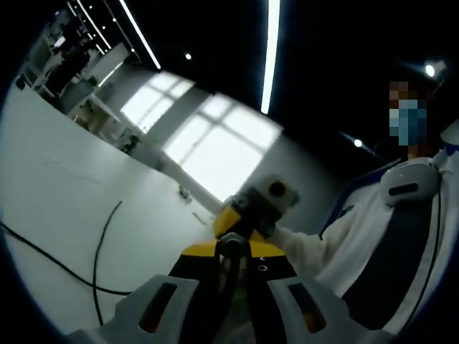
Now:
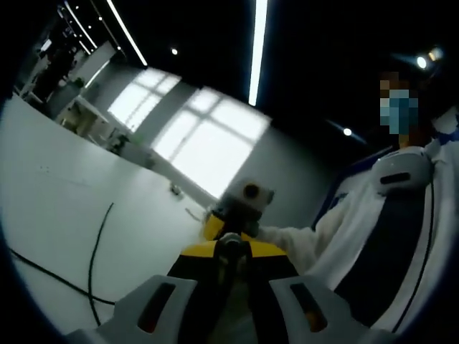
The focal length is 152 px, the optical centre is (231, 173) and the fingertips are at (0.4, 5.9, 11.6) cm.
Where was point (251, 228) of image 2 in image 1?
[265, 228]
